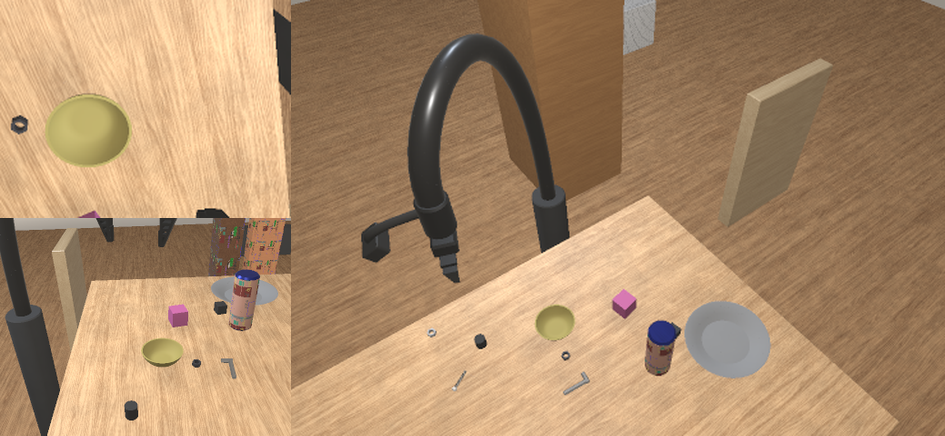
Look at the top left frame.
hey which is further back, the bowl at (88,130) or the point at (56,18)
the bowl at (88,130)

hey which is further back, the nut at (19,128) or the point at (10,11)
the nut at (19,128)

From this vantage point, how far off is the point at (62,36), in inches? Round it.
15 in

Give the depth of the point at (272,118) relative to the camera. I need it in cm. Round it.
47 cm

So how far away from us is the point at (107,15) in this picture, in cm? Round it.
39 cm

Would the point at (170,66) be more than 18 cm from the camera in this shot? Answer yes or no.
yes

